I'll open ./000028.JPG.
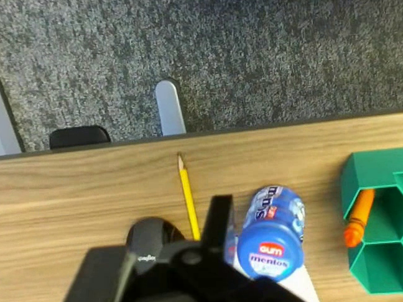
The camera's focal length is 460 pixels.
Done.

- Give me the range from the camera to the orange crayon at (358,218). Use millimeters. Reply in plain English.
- I'd say 358 millimeters.
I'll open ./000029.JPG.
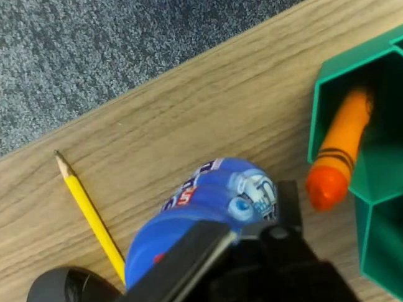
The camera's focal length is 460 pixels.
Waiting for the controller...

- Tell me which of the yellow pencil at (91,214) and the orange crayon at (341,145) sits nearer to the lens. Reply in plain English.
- The orange crayon is nearer.
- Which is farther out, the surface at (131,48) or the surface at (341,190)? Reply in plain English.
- The surface at (131,48) is the farther one.
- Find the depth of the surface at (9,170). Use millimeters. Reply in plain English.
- That's 324 millimeters.
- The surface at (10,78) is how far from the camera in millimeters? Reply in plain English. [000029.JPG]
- I'd say 1204 millimeters.
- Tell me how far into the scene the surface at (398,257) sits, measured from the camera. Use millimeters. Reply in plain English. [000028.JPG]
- 403 millimeters.
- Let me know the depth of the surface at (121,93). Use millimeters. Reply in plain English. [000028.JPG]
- It's about 1314 millimeters away.
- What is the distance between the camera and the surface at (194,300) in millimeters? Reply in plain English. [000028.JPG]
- Depth: 110 millimeters.
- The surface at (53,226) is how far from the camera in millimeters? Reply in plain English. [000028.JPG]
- Around 552 millimeters.
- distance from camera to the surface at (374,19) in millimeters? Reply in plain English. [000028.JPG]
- Close to 1073 millimeters.
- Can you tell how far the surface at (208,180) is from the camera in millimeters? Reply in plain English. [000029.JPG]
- Maybe 235 millimeters.
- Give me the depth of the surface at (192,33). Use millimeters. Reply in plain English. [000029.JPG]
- It's roughly 1040 millimeters from the lens.
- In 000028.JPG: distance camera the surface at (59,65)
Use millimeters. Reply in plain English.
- The camera is 1332 millimeters from the surface at (59,65).
